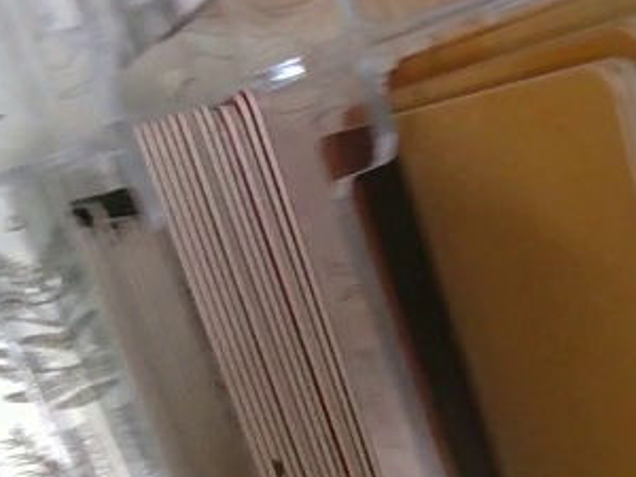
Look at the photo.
From this vantage point, how far off is the thin card at (291, 408)?
Answer:
3.5 inches
Checking: how far is the point at (609, 363) from my camera right now?
Answer:
3.3 inches
is the point at (22, 475) behind the point at (312, 346) depth-wise
Answer:
yep
Tell me how far into the scene the point at (289, 280) sits, measured from the camera.
Answer:
3.4 inches
distance the point at (287, 369) and the point at (609, 363)
Answer:
1.3 inches
